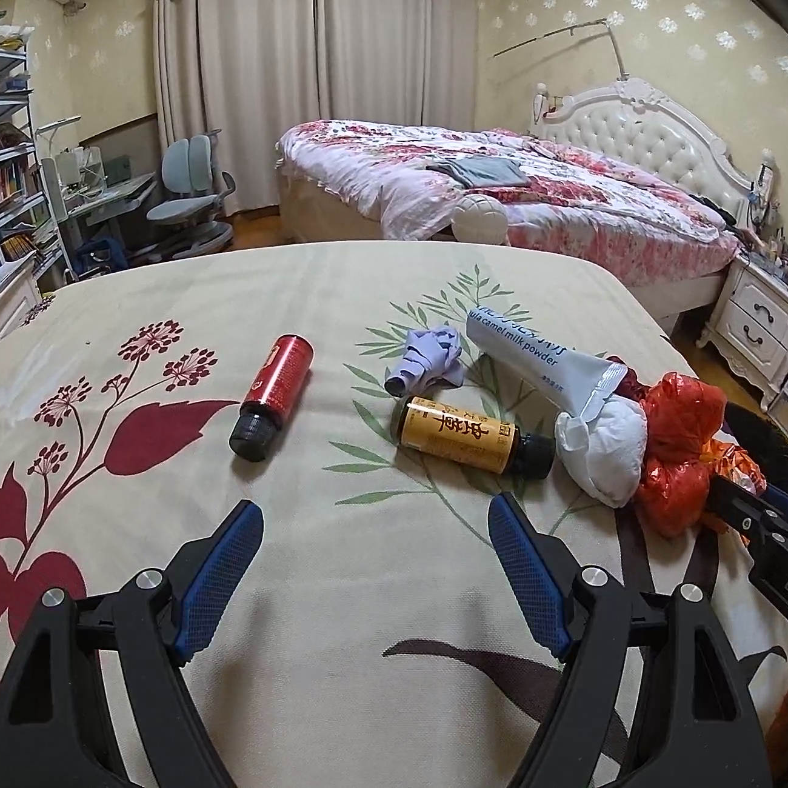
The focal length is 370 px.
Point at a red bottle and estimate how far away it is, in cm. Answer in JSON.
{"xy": [279, 381], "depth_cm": 18.0}
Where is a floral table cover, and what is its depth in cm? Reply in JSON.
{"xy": [374, 652], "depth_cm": 11.0}
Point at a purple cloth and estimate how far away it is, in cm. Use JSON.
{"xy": [431, 357], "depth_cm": 19.1}
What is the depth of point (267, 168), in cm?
222.6
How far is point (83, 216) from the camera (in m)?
1.32
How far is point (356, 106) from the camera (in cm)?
209.6
